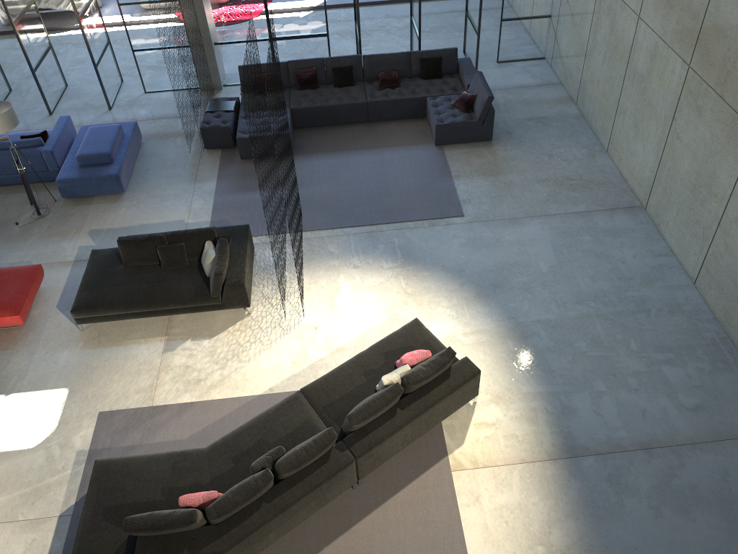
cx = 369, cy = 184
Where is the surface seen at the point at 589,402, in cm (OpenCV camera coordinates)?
(232, 229, 665)

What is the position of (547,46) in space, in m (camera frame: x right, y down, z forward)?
(3.46, -2.67, 12.26)

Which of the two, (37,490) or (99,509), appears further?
(37,490)

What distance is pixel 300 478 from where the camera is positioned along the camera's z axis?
5.58m

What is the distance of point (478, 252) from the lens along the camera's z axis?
843cm

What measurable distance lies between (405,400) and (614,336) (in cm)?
275

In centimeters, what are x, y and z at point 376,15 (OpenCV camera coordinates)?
(17, -384, 1439)

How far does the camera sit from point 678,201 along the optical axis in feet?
26.3

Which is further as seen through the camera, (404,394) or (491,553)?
(404,394)

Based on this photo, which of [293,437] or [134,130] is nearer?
[293,437]

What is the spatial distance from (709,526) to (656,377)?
5.03 feet

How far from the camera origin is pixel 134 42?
37.7 feet

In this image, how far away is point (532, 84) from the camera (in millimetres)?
11722

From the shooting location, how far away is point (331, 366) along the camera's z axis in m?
7.15

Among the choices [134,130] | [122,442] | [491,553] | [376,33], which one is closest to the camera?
[491,553]

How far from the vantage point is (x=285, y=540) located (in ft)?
18.7

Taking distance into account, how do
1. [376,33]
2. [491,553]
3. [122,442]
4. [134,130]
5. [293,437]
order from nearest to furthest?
[491,553], [293,437], [122,442], [134,130], [376,33]

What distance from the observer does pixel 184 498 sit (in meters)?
5.35

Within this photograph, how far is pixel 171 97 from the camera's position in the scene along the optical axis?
1193 centimetres

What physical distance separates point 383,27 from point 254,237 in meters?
6.85

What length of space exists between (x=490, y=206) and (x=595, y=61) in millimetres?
3105

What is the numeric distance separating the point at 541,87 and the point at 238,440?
326 inches

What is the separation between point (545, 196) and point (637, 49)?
93.9 inches
